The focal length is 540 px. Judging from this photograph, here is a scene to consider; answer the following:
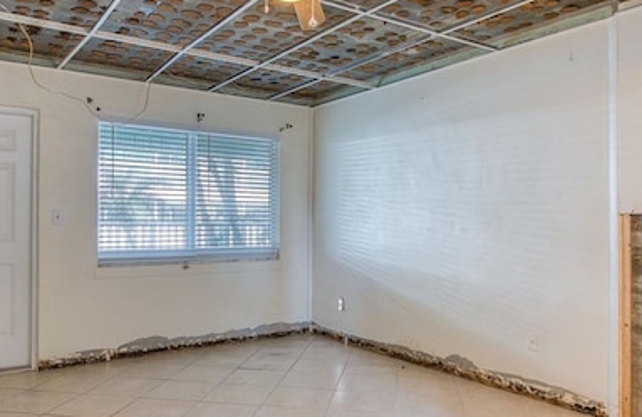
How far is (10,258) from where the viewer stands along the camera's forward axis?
165 inches

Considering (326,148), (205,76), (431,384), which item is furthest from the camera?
(326,148)

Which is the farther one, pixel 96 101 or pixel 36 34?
pixel 96 101

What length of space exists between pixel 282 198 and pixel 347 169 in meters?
0.78

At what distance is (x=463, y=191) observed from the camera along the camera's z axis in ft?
13.9

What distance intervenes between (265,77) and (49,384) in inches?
121

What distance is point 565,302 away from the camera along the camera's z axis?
3554mm

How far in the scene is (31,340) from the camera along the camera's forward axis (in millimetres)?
4253

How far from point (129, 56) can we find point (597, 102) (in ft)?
11.0

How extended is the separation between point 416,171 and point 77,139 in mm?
2881

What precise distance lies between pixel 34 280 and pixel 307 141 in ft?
9.79

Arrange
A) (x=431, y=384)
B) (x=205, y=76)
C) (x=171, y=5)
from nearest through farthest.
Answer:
(x=171, y=5) → (x=431, y=384) → (x=205, y=76)

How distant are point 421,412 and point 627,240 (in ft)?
5.32

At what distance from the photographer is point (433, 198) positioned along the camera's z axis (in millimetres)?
4491

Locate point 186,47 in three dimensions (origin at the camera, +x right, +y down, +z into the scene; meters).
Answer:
(-1.01, -1.20, 3.99)

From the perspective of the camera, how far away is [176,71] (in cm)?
465

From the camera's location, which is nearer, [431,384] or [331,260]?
[431,384]

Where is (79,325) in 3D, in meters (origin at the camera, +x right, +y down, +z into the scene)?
(-2.04, 0.99, 4.44)

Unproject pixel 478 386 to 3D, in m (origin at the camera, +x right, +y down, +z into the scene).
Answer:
(1.15, 1.31, 3.99)

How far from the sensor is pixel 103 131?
463 cm

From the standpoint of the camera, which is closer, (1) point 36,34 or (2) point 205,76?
(1) point 36,34

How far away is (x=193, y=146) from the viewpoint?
5.12m

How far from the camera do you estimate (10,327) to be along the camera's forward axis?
4183mm
